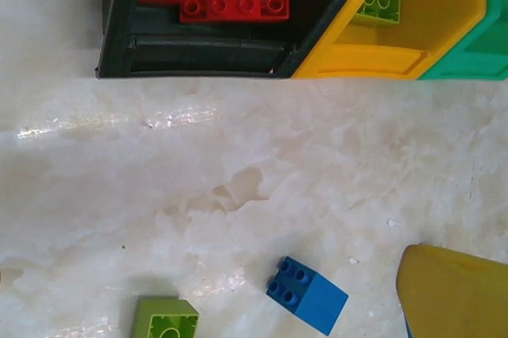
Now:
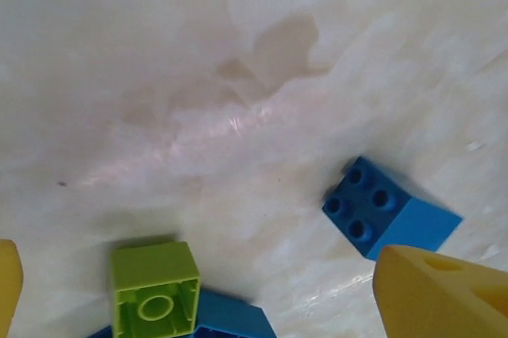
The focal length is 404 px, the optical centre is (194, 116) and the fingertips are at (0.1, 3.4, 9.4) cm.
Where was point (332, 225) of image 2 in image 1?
[273, 302]
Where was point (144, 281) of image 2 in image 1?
[167, 311]
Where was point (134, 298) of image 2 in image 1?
[158, 326]
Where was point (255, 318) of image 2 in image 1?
out of view
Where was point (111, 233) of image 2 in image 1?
[142, 289]
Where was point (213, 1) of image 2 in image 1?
[214, 154]
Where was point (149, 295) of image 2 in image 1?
[167, 326]
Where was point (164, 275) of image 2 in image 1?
[179, 310]
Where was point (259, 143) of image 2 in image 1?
[231, 238]
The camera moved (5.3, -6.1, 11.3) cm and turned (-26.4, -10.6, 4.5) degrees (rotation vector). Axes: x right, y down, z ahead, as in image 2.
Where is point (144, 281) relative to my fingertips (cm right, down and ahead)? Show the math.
Same point in image 1: (167, 311)
Lens distortion: small
Corrected for the turn = (167, 311) rotated by (26.4, 10.6, -4.5) degrees = (249, 110)
Parallax in y = 110 - 281 = -171 px
Pixels from centre = 110 - 116 = -6 px
Depth = (focal length * move down - pixels from centre * move ahead) / parallax = (404 * (-6.1) - (-6) * 11.3) / (-171) = (-2464.4 - (-67.8)) / (-171) = -2396.6 / (-171) = 14.0 cm
Right of the camera = (x - centre x) * depth / focal length = (144 - 194) * 14.0 / 404 = -1.7 cm
Down from the camera = (y - centre y) * depth / focal length = (281 - 116) * 14.0 / 404 = 5.7 cm
From the fingertips = (right, down, depth) - fingertips = (-1.7, 5.7, 14.0) - (0.1, 3.4, 9.4) = (-1.8, 2.3, 4.6) cm
Between the fingers? no
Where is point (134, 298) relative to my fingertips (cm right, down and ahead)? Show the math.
Same point in image 1: (158, 326)
Lens distortion: small
Corrected for the turn = (158, 326) rotated by (26.4, 10.6, -4.5) degrees = (242, 123)
Parallax in y = 123 - 298 = -175 px
Pixels from centre = 123 - 116 = 7 px
Depth = (focal length * move down - pixels from centre * move ahead) / parallax = (404 * (-6.1) - 7 * 11.3) / (-175) = (-2464.4 - 79.1) / (-175) = -2543.5 / (-175) = 14.5 cm
Right of the camera = (x - centre x) * depth / focal length = (134 - 194) * 14.5 / 404 = -2.2 cm
Down from the camera = (y - centre y) * depth / focal length = (298 - 116) * 14.5 / 404 = 6.5 cm
From the fingertips = (right, down, depth) - fingertips = (-2.2, 6.5, 14.5) - (0.1, 3.4, 9.4) = (-2.3, 3.1, 5.1) cm
Between the fingers? no
